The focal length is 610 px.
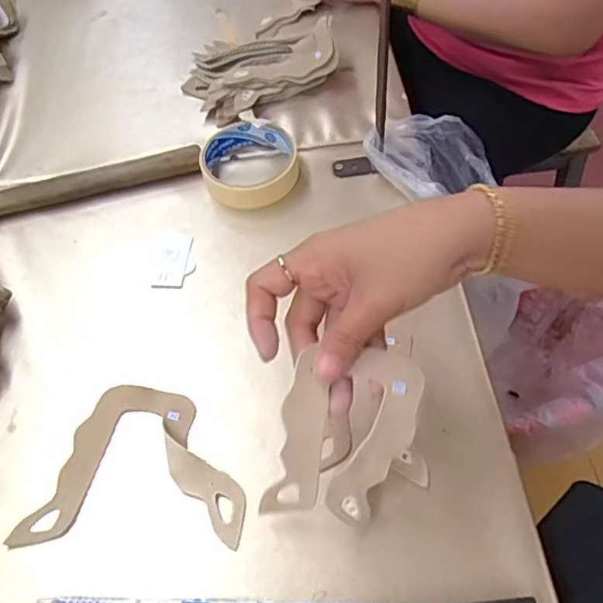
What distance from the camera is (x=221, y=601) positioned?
0.35 m

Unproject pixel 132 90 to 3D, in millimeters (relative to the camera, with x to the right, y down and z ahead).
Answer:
(-177, -220, 631)

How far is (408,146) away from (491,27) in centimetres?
19.9

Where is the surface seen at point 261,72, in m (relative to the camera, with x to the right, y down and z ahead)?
(-0.039, -0.226, 0.597)

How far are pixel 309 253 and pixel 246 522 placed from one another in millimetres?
177

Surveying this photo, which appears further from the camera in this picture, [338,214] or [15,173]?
[15,173]

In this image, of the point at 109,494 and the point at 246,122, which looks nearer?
the point at 109,494

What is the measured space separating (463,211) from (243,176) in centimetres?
27.1

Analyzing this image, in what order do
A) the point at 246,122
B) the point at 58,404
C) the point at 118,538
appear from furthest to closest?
the point at 246,122, the point at 58,404, the point at 118,538

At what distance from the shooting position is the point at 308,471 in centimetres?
34.5

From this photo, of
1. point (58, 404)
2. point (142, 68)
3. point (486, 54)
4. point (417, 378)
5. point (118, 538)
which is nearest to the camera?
point (417, 378)

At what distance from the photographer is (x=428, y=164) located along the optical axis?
55.8 cm

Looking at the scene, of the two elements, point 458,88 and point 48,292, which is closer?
point 48,292

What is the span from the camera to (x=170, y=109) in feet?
2.01

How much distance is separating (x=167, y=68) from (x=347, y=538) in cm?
50.9

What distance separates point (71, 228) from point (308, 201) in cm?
20.6

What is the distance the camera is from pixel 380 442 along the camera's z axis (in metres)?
0.33

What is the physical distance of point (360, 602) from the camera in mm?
348

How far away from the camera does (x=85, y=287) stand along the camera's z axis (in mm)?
485

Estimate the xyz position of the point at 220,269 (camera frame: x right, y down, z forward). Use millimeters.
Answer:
(-65, -26, 489)

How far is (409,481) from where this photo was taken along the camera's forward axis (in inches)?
15.06

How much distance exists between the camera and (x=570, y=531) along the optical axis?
41.3cm

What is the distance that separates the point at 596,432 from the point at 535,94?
44.5cm
